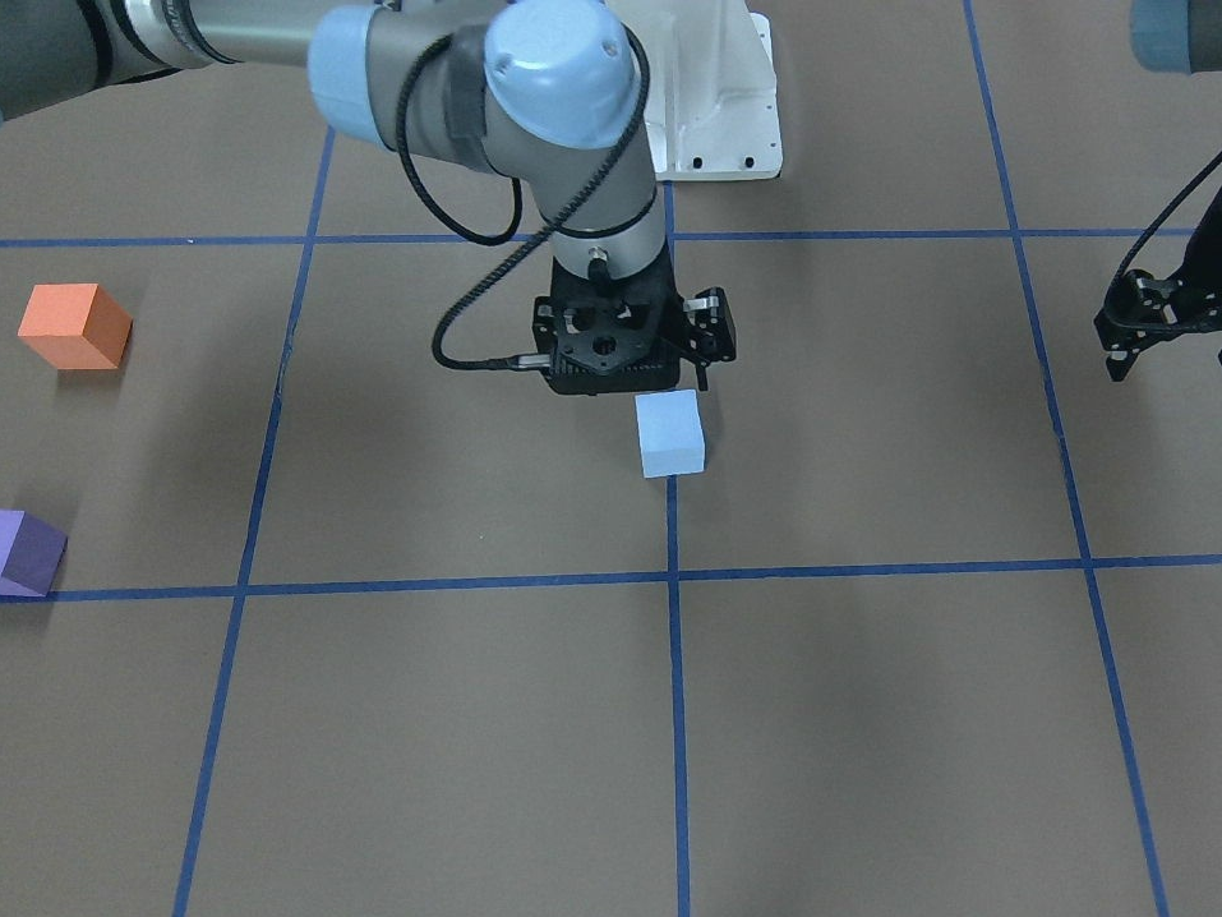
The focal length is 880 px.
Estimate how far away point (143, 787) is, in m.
0.735
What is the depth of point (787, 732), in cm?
78.1
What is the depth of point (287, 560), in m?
0.821
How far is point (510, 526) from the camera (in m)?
0.844
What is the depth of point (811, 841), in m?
0.745
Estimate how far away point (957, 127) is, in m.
1.085
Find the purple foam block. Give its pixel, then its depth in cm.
(5, 551), 75.3 cm
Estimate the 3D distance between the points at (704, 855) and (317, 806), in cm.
32.6
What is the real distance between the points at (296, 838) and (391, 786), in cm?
8.1
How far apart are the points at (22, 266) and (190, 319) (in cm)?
19.2
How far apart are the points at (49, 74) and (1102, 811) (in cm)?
100.4
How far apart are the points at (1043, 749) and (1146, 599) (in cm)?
18.4
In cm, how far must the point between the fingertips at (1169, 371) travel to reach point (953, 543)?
25.8
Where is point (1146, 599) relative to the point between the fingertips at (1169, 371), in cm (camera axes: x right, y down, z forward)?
5.3, 20.3, 15.3
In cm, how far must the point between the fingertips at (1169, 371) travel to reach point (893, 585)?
30.6
